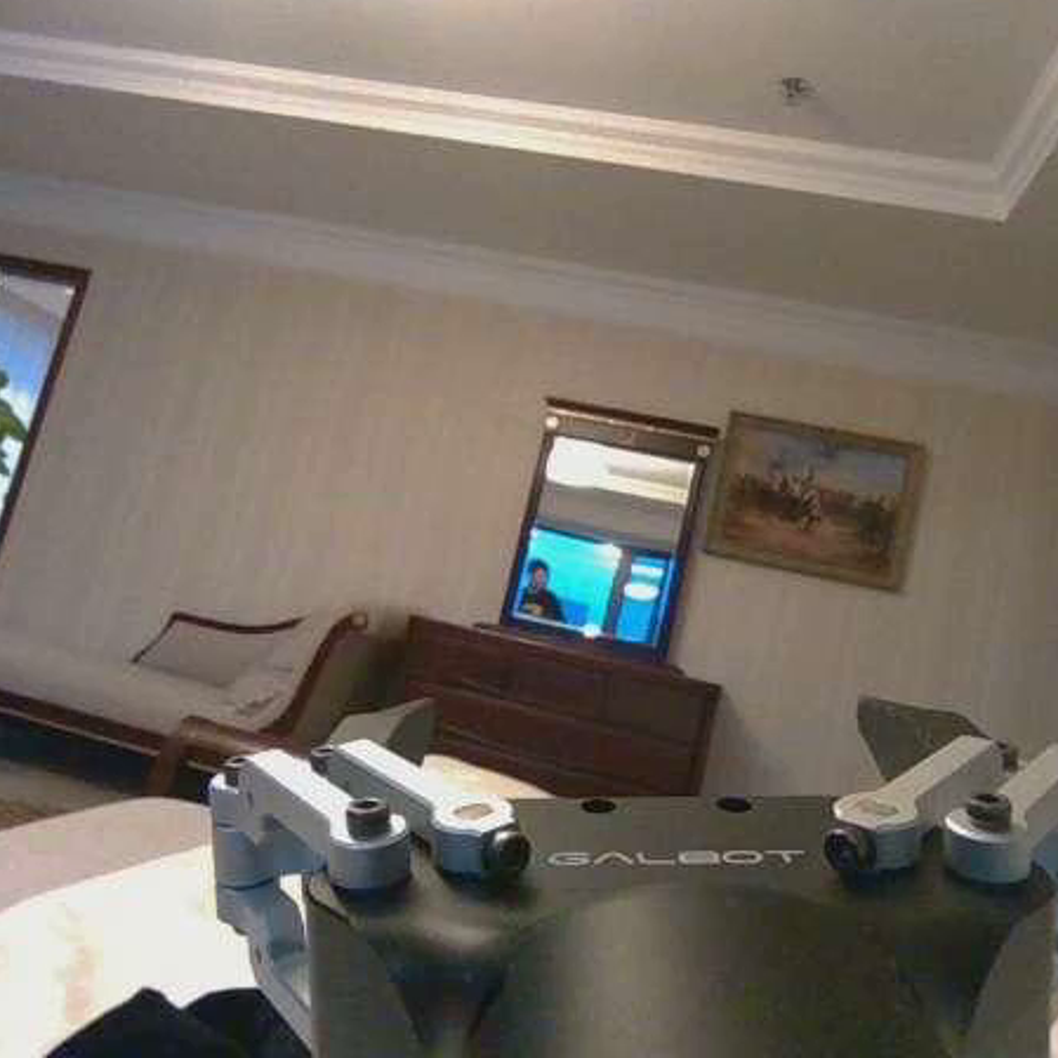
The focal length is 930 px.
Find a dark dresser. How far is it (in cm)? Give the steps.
Location: (576, 722)
Edge pixels: (400, 683), (706, 751)
Size in the image = sqrt((706 - 400)^2 + (751 - 683)^2) = 313 px
Actual size: about 110.3 cm
Depth = focal length * actual size / size in the image = 930 * 110.3 / 313 = 327.7 cm
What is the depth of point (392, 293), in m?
4.09
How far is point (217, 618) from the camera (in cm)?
392.4
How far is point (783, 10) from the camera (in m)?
2.37
